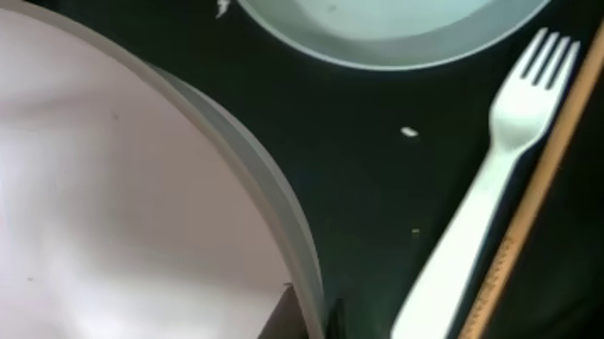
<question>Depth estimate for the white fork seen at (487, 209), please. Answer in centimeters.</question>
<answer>About 25.0 centimeters</answer>
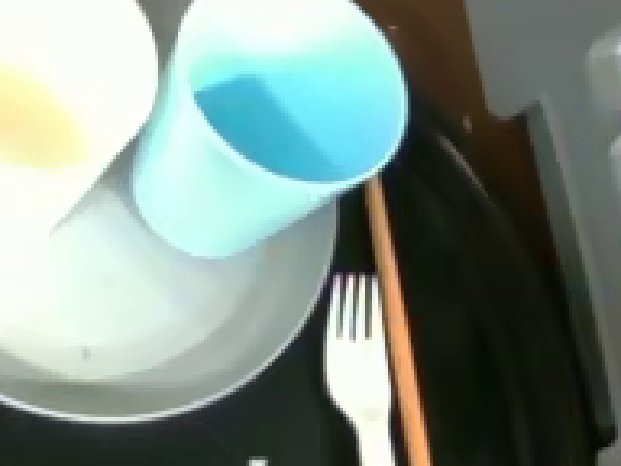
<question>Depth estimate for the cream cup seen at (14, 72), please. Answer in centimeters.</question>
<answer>About 34.7 centimeters</answer>
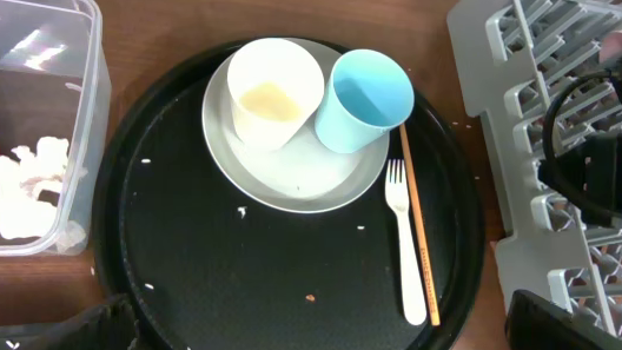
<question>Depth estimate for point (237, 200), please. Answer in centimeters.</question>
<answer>About 35.3 centimeters</answer>
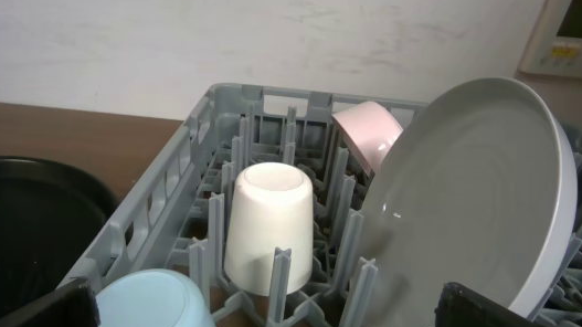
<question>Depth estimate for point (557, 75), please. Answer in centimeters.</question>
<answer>About 58.0 centimeters</answer>
